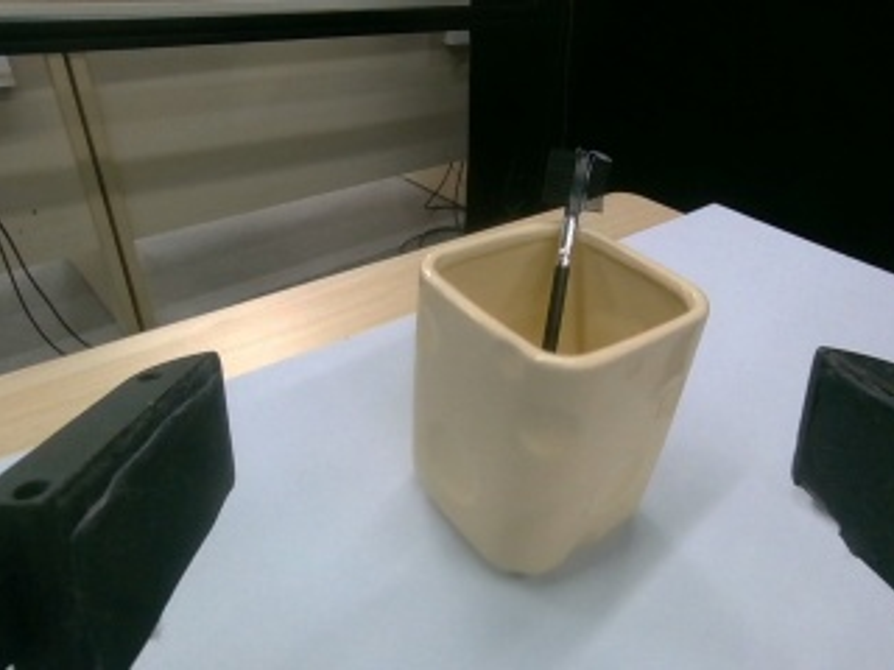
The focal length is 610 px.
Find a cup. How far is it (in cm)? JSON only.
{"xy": [551, 389], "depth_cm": 17.4}
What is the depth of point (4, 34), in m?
0.71
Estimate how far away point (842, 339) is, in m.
0.39
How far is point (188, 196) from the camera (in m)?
1.37
